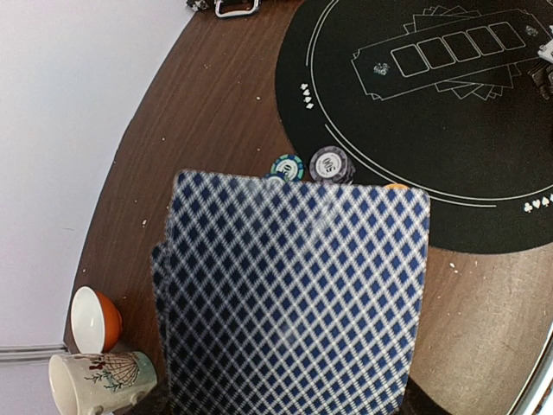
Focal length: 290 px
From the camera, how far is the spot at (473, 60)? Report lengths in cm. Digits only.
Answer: 25.4
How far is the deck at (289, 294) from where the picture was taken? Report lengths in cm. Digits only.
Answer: 5.9
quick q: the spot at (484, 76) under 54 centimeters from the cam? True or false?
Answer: true
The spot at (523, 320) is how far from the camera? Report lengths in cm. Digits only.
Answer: 19.5
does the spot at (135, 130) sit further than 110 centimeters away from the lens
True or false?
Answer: false
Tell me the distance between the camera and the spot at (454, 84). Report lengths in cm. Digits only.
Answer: 26.0
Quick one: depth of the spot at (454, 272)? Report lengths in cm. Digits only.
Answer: 23.4
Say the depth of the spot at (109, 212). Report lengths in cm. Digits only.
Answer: 46.7
